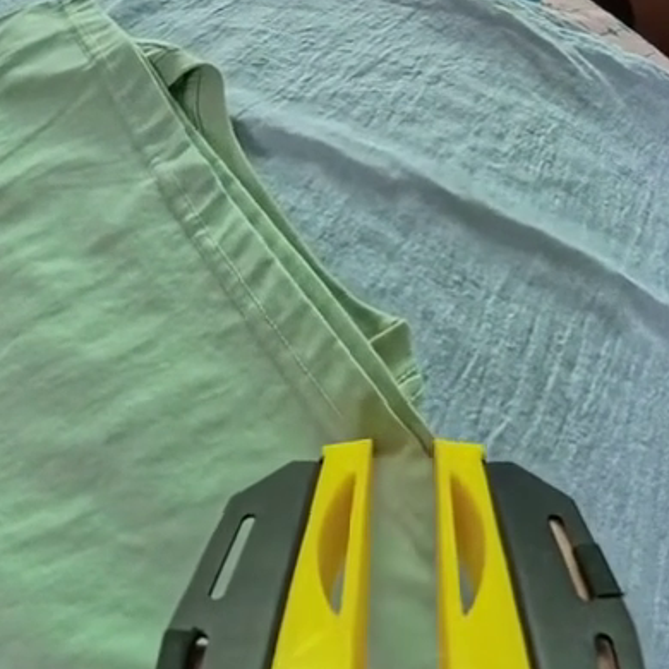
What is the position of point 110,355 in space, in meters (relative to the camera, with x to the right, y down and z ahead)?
(-0.099, 0.005, 0.205)

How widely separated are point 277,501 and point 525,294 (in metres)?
0.192

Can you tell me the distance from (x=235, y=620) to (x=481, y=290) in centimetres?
20.4

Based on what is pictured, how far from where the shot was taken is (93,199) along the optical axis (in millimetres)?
220

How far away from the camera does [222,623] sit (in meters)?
0.068

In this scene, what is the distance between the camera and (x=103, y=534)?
172 millimetres

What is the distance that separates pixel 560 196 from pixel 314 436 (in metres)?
0.212

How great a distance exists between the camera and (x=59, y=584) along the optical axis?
16.2 cm

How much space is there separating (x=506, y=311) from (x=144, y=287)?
0.571 feet

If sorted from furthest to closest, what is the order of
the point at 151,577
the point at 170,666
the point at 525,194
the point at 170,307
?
the point at 525,194 > the point at 170,307 > the point at 151,577 > the point at 170,666

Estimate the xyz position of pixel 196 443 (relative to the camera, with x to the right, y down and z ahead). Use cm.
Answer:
(-5.8, 4.2, 19.2)

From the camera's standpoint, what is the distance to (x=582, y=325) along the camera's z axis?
23.8 cm

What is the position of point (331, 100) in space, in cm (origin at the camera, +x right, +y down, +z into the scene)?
(-0.5, -14.5, 28.9)

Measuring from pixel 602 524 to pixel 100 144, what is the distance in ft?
1.027

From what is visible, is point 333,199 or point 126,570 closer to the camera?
point 126,570

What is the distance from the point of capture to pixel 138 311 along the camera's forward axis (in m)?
0.214

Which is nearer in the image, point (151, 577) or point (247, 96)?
point (151, 577)

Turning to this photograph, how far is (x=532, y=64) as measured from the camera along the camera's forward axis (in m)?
0.338

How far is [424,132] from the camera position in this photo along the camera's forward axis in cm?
28.5

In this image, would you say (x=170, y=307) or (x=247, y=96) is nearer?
(x=170, y=307)

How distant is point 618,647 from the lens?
2.13 inches

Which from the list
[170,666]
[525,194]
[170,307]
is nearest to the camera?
[170,666]

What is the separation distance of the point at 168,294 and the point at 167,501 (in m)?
0.093
